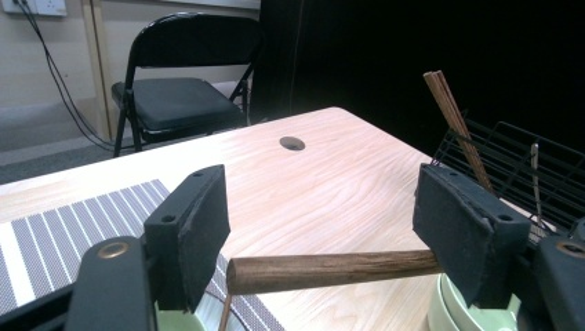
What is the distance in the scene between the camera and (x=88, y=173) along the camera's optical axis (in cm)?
38.8

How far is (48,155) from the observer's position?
4.338ft

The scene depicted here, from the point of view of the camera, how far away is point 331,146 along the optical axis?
0.583 meters

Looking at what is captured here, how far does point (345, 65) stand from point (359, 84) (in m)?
0.120

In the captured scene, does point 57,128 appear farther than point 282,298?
Yes

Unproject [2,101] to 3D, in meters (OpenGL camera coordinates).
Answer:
(-1.120, 0.247, -1.145)

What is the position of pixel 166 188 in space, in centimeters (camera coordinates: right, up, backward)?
(-16.8, -3.0, -39.6)

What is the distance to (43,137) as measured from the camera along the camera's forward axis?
133.1cm

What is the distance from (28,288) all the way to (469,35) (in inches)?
47.79

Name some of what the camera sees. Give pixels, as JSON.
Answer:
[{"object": "wire basket", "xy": [524, 159]}]

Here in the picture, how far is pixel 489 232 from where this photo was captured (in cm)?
6.7

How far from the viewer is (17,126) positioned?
4.118ft

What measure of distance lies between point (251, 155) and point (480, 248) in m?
0.447

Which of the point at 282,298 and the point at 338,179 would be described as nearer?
the point at 282,298

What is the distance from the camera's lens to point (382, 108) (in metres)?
1.311

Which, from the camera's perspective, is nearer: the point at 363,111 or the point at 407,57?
the point at 407,57

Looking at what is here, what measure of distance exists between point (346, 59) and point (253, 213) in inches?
46.78

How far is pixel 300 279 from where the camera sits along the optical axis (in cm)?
7.7
